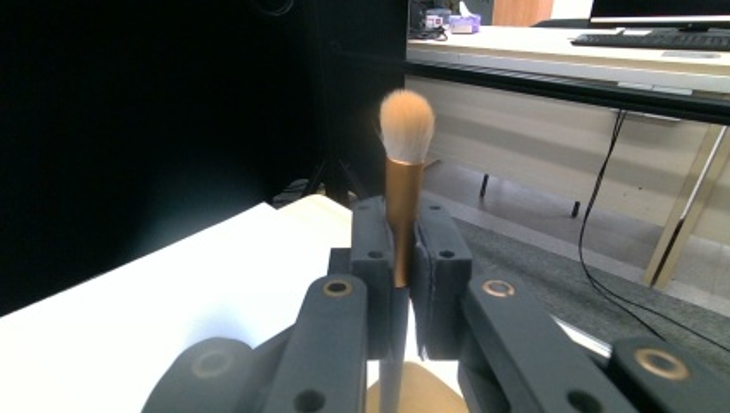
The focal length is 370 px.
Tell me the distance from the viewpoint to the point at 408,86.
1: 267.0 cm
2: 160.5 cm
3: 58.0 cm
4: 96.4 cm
2
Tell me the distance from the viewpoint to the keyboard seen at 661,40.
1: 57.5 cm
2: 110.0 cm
2
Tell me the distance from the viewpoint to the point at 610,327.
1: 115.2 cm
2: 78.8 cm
1
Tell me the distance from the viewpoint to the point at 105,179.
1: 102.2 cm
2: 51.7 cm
1
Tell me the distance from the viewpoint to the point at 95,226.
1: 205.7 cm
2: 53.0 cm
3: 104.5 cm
3
